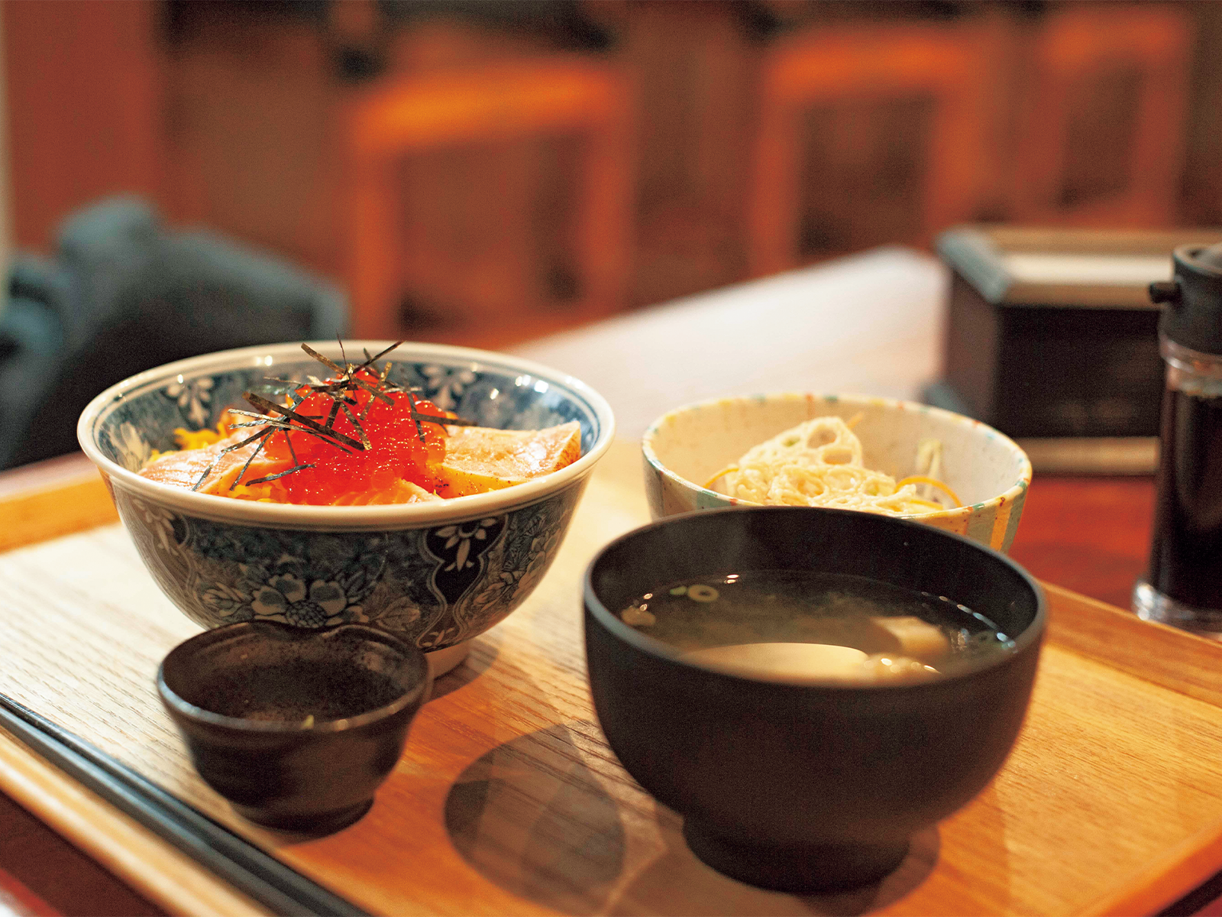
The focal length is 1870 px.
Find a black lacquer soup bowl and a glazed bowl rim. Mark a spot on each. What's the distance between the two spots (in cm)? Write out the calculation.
Black lacquer soup bowl: pixel (793, 735), depth ≈ 44.0 cm
Glazed bowl rim: pixel (341, 515), depth ≈ 50.8 cm
Difference across the image ≈ 12.6 cm
Depth difference = 50.8 − 44.0 = 6.8 cm
Distance = √(difference across the image² + depth difference²) = √(12.6² + 6.8²) = 14.3 cm
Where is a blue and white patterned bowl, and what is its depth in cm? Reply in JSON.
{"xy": [345, 543], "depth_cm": 51.6}
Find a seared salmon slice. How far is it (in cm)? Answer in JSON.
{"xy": [505, 456], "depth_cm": 57.7}
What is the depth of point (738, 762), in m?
0.448
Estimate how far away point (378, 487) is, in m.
0.540
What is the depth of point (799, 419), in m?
0.655
